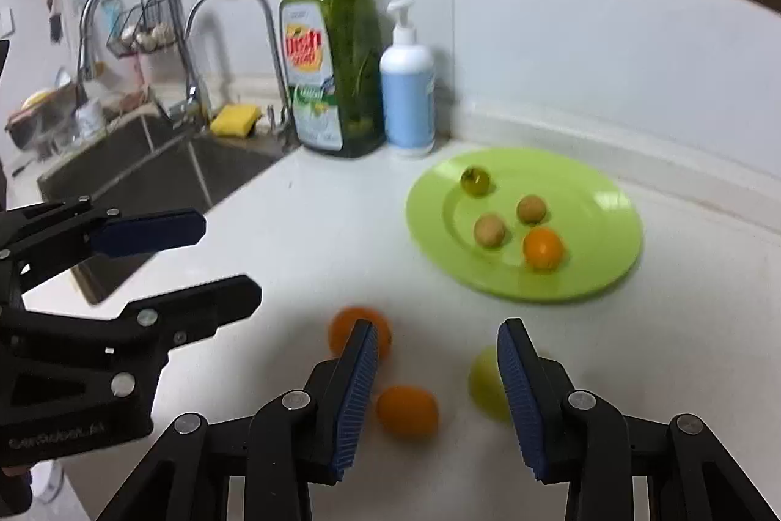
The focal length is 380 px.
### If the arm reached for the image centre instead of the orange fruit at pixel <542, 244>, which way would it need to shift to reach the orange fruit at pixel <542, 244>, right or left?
Right.

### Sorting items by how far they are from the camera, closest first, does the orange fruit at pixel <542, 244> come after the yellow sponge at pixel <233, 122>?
No.

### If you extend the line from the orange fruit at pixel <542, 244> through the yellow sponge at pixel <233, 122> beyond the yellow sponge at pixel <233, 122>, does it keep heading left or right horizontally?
Left.

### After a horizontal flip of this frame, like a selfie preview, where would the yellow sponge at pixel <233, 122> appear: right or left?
Right.

